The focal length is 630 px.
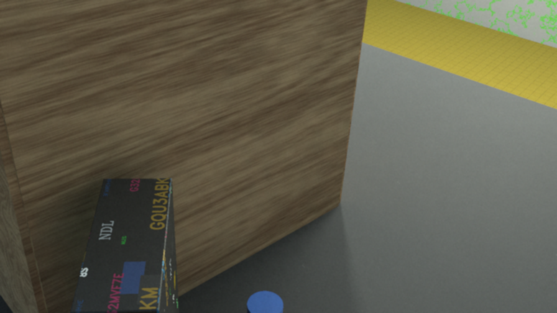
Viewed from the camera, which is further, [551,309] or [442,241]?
[442,241]

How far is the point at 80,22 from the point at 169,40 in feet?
0.281

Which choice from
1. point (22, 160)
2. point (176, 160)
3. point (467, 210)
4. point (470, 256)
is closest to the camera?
point (22, 160)

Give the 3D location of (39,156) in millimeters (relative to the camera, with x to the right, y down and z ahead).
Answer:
(-192, 0, 505)

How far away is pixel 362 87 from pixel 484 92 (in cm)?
22.9

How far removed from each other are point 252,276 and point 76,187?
0.273 m

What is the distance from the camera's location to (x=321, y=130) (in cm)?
75.6

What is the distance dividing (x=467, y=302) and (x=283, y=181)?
257 mm

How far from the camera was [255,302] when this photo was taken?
64.2 centimetres

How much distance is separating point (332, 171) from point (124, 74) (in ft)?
1.193

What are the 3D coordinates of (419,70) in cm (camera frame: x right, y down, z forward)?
(27.8, -17.0, 123.8)

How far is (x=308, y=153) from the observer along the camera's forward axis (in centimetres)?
75.8

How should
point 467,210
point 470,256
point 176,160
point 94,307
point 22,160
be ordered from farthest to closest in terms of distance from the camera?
point 467,210, point 470,256, point 176,160, point 22,160, point 94,307

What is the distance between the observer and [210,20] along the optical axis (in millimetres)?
562

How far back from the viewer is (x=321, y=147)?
0.772 meters

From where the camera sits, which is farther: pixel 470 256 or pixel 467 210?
pixel 467 210

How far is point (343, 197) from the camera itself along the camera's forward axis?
883 mm

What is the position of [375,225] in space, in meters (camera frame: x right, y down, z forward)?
(0.130, 0.091, 0.835)

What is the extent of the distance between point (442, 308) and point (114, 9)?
0.485 metres

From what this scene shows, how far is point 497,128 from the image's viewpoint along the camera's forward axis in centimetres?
106.5

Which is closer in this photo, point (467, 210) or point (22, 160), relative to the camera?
point (22, 160)

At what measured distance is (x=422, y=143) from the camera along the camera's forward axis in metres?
1.013

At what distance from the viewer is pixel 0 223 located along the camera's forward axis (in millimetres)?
574
